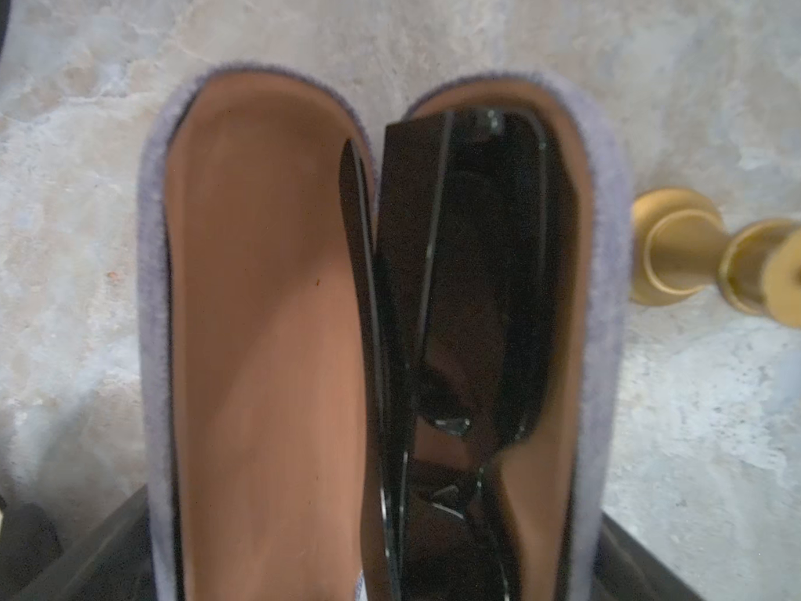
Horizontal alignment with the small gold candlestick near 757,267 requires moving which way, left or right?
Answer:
Relative to my fingers, the small gold candlestick near 757,267 is on my right.
